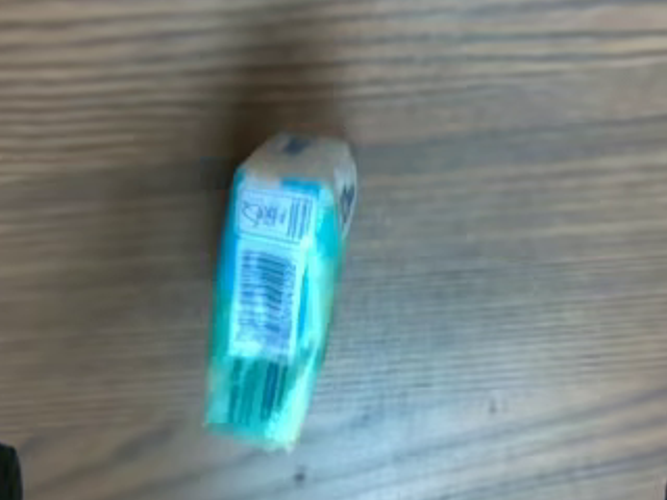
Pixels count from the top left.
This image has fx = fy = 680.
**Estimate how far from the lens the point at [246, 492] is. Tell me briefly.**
Roughly 0.25 m.

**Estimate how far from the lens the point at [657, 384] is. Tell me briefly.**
Roughly 0.23 m.

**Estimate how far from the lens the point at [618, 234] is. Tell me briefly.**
Roughly 0.21 m.

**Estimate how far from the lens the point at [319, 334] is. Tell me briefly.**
Roughly 0.17 m.

